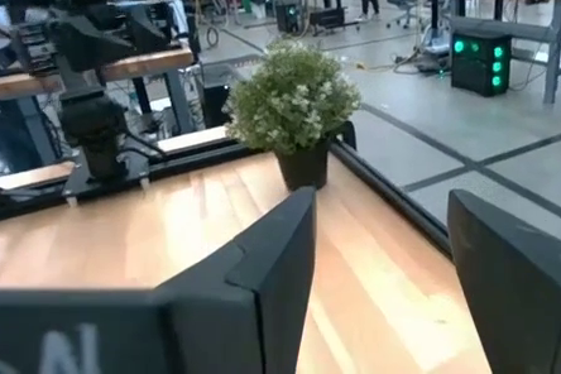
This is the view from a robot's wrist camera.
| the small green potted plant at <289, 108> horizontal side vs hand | Left. |
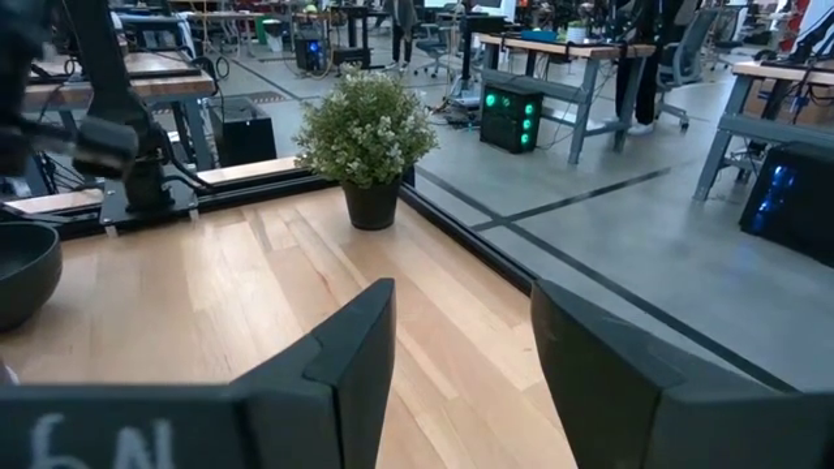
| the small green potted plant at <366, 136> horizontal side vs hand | Left. |
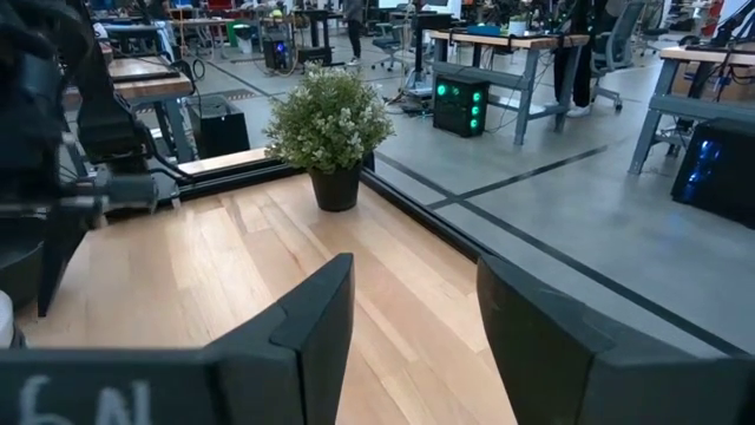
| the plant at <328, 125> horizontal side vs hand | Left. |
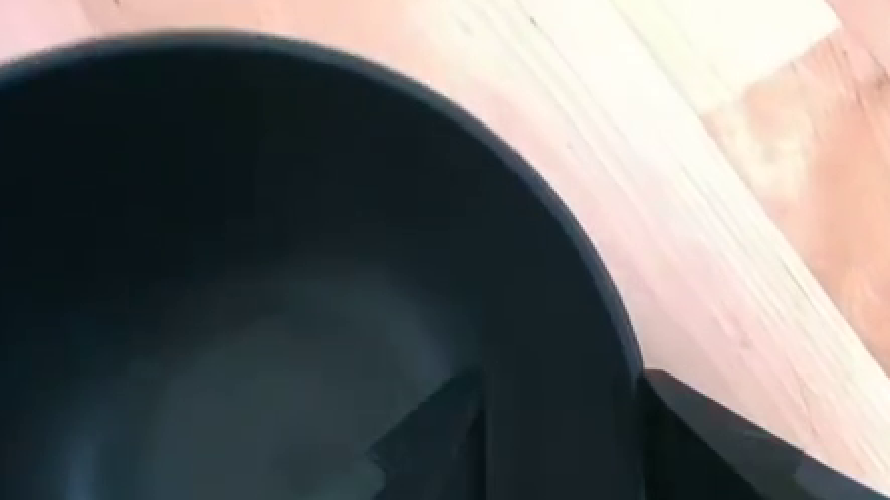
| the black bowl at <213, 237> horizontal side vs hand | Left. |
